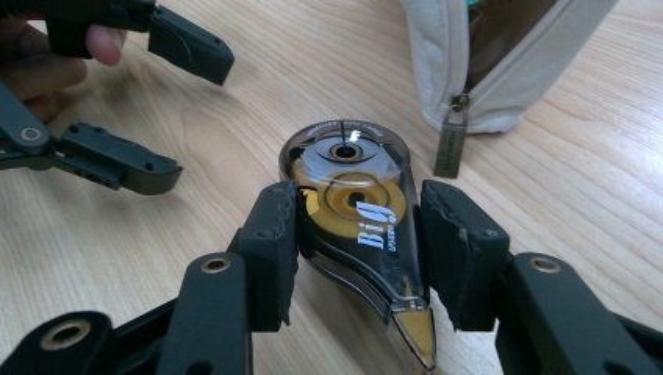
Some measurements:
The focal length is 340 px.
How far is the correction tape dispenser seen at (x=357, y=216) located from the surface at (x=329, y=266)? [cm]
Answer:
1.5cm
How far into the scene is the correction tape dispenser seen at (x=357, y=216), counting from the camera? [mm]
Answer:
89mm
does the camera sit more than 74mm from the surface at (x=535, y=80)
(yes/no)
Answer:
yes
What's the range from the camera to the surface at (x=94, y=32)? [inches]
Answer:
6.0in
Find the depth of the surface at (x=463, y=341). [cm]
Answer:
10.7cm
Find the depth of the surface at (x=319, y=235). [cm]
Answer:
8.8cm
